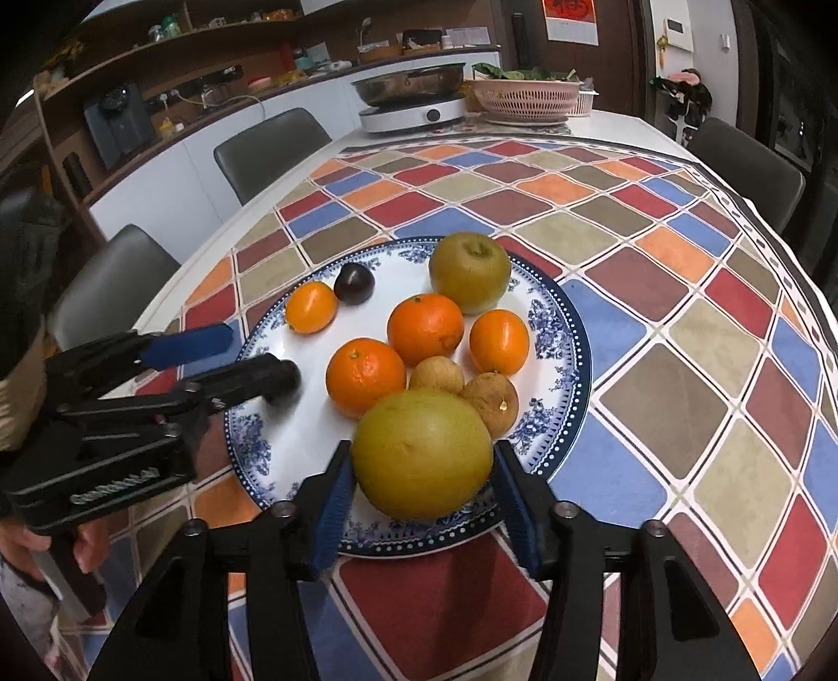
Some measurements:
width (the yellow fruit near 423,445) (meters) = 0.046
camera proximity the yellow fruit near 423,445 vs the blue-and-white patterned plate = yellow fruit
